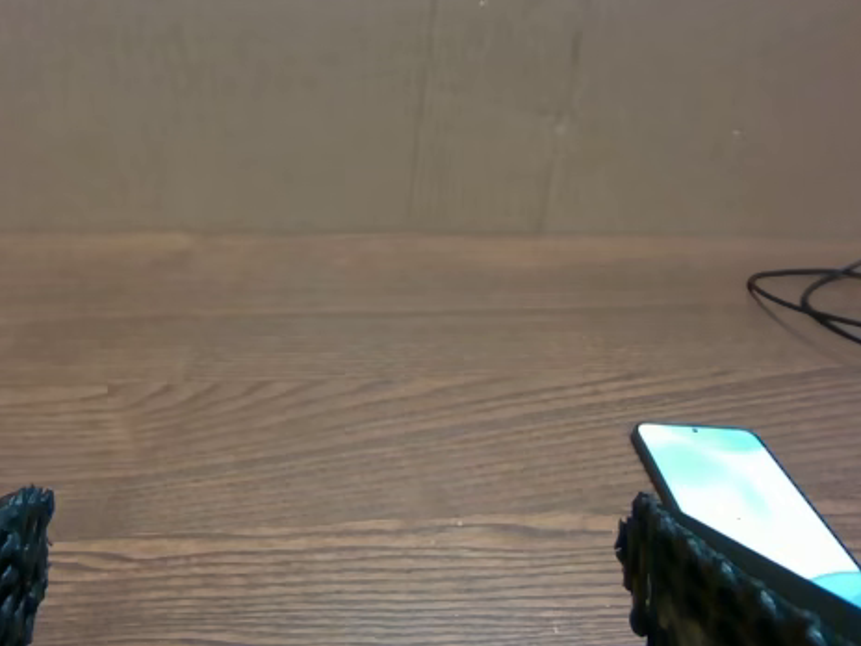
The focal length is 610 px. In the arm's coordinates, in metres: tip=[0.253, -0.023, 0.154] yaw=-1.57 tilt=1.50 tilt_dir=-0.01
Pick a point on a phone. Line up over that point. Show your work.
Phone: at (719, 474)
Where the gripper would land: below the image
Error right in the image ≈ 0.220 m
Error up in the image ≈ 0.179 m
Image right, in the arm's axes = (cos(yaw), sin(yaw)) = (cos(-1.57), sin(-1.57)) = (0.001, -1.000)
Image up, in the arm's axes = (-sin(yaw), cos(yaw)) = (1.000, 0.001)
Move = error right × image right + error up × image up = 0.220 × (0.001, -1.000) + 0.179 × (1.000, 0.001) = (0.179, -0.220) m
Target = tip + move = (0.253, -0.023) + (0.179, -0.220) = (0.432, -0.243) m
Length of the move = √(0.179² + (-0.220)²) = 0.284 m
Lined up before the move (within 0.02 m)? 0.284 ≥ 0.02, so no
